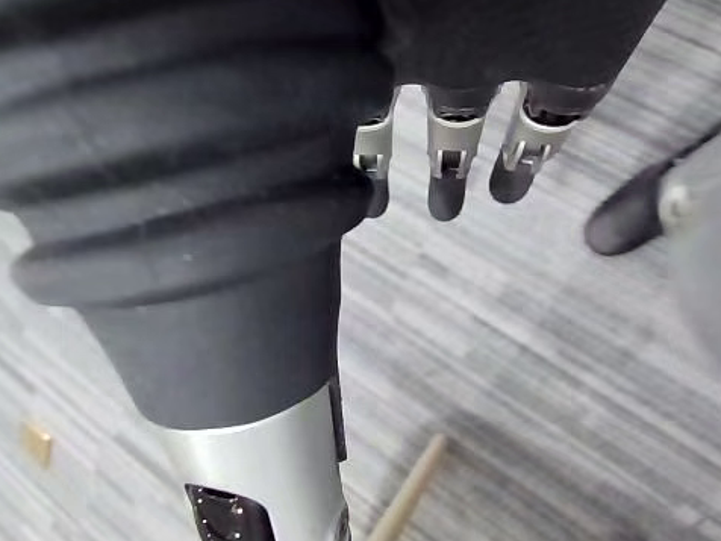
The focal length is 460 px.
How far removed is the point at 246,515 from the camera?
6.2cm

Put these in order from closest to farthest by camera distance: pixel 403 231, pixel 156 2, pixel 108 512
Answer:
pixel 156 2 < pixel 403 231 < pixel 108 512

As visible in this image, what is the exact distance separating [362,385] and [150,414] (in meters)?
0.663

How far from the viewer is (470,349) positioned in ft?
2.060

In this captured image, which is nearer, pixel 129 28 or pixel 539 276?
pixel 129 28

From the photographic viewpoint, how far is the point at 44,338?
1001 mm

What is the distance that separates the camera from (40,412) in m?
1.049

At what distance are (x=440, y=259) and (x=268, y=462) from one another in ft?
1.939

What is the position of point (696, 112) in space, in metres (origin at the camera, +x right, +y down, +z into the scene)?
(0.363, -0.169, 0.511)

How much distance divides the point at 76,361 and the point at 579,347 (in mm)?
969

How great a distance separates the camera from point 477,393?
2.063ft

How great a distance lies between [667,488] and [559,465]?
0.124 m

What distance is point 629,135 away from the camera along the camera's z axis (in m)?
0.538

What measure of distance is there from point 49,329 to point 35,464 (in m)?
0.379

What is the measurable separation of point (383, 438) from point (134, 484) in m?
0.608

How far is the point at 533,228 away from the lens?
58.5cm

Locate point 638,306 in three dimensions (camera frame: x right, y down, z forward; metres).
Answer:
(0.332, 0.044, 0.544)

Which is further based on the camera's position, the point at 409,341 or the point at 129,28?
the point at 409,341

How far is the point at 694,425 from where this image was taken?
52.6 cm

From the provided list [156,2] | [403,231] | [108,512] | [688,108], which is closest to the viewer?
[156,2]

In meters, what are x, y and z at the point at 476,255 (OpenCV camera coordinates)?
(0.155, -0.020, 0.616)

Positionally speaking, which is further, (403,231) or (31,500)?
(31,500)

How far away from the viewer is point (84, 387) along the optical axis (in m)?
0.970
